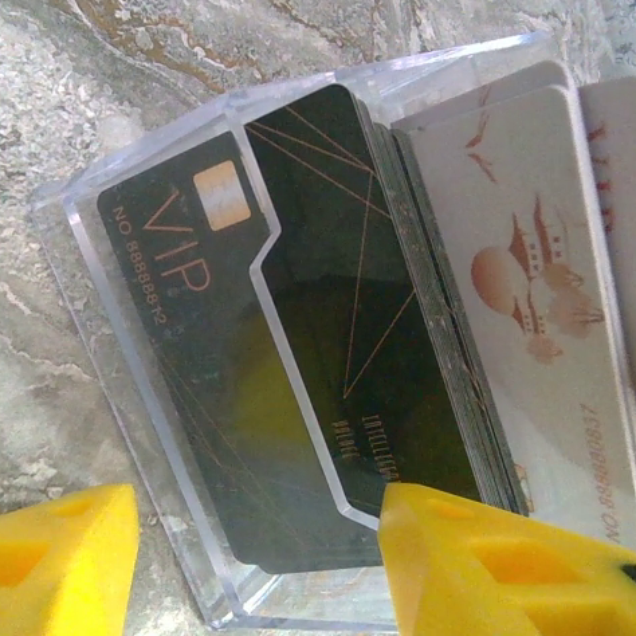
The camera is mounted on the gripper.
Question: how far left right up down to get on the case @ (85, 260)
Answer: Left by 0.038 m; up by 0.033 m.

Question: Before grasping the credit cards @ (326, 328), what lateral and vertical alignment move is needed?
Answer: Right by 0.012 m; up by 0.027 m.

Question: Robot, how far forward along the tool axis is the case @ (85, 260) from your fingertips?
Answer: 0.038 m.

